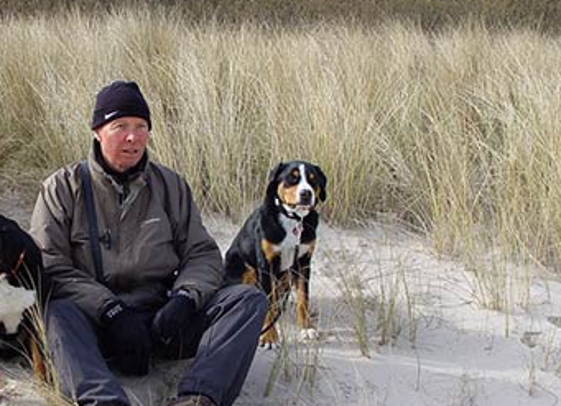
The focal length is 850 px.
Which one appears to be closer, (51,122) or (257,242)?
(257,242)

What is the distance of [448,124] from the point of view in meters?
6.13

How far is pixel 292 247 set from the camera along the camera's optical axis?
400cm

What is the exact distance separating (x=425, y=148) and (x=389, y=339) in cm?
187

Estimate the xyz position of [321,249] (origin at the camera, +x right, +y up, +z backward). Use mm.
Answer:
(239, -272, -5077)

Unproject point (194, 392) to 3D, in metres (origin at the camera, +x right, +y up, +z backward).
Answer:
(-0.31, -0.69, -3.09)

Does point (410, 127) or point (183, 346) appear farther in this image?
point (410, 127)

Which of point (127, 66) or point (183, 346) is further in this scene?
point (127, 66)

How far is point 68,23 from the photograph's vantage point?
7983mm

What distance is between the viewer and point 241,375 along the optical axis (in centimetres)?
324

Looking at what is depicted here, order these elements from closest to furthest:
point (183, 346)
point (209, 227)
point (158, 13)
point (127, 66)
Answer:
point (183, 346), point (209, 227), point (127, 66), point (158, 13)

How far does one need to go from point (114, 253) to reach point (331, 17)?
726cm

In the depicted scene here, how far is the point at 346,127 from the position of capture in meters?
5.45

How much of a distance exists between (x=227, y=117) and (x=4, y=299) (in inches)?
107

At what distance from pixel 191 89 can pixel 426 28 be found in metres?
5.23

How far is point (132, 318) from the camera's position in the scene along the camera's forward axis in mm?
3315

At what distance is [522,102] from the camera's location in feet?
19.5

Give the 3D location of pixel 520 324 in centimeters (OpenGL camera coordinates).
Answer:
(115, -59, -424)

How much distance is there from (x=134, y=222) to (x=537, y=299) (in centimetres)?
216

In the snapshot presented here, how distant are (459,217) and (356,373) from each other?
5.45 ft

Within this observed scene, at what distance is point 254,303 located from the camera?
133 inches

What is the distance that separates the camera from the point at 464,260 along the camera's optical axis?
4.81 m

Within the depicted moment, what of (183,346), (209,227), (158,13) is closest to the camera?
(183,346)
